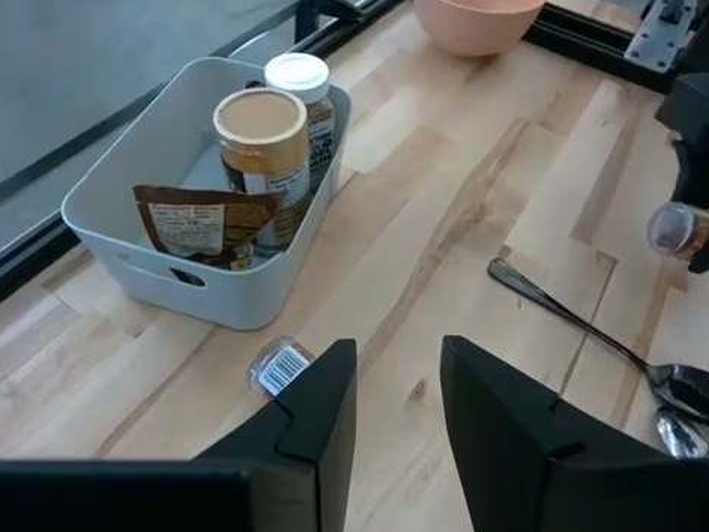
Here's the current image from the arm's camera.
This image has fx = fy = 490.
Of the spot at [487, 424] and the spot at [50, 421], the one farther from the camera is the spot at [50, 421].
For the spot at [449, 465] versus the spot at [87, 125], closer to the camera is the spot at [449, 465].
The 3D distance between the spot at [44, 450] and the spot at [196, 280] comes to 13.4 centimetres.
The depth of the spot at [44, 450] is 28.5 centimetres.
